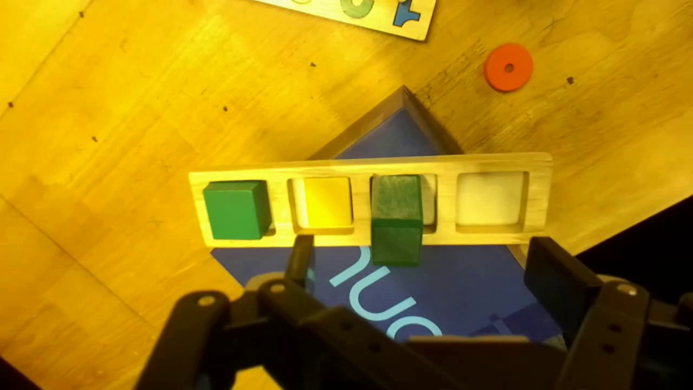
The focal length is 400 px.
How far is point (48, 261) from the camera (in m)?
0.460
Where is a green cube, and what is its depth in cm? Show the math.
Location: (397, 219)
Edge pixels: (397, 175), (397, 266)
Apparent span = 266 − 175 = 91 px
True span ≈ 4.8 cm
Distance from the camera = focal length × true span ÷ apparent span = 400 × 4.8 ÷ 91 = 21.1 cm
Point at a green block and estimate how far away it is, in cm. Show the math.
Location: (237, 212)
Edge pixels: (207, 212), (269, 208)
Apparent span = √((269 − 207)² + (212 − 208)²) = 62 px
True span ≈ 3.6 cm
Distance from the camera = focal length × true span ÷ apparent span = 400 × 3.6 ÷ 62 = 23.2 cm
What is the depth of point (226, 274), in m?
0.439
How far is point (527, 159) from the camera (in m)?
0.211
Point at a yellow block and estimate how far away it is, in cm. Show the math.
Location: (329, 201)
Edge pixels: (296, 204), (351, 201)
Apparent span = √((351 − 296)² + (204 − 201)²) = 55 px
True span ≈ 3.3 cm
Distance from the camera = focal length × true span ÷ apparent span = 400 × 3.3 ÷ 55 = 24.0 cm
